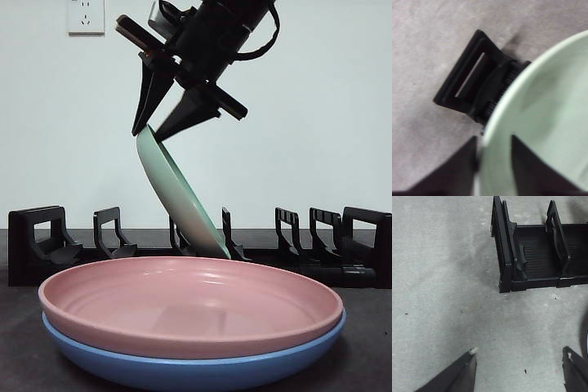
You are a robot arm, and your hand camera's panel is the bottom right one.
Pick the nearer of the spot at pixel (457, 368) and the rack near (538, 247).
spot at pixel (457, 368)
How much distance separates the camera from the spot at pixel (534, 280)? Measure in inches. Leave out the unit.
14.3
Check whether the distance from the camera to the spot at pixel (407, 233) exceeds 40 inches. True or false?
false
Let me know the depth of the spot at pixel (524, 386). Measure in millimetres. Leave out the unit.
319
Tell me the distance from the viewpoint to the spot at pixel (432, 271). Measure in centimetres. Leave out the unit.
38.7
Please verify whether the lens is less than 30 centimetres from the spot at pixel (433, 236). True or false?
false
